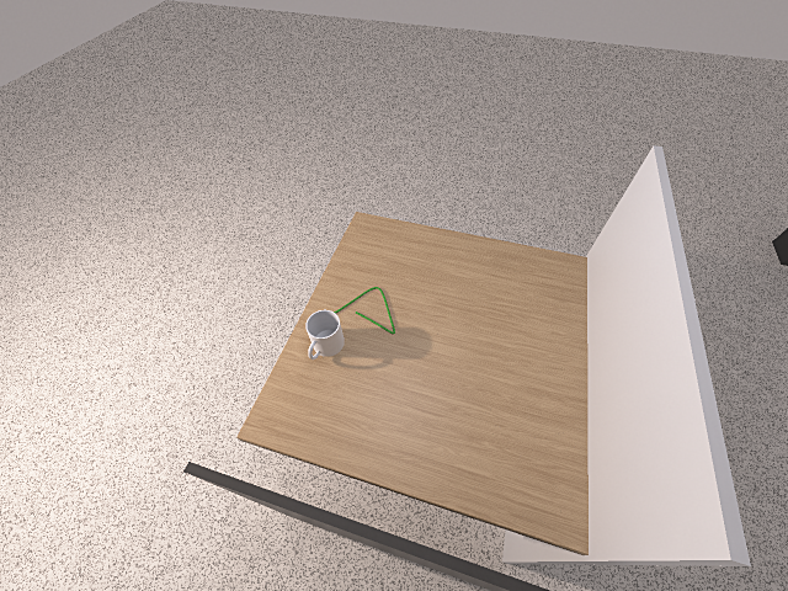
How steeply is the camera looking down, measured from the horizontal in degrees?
54 deg
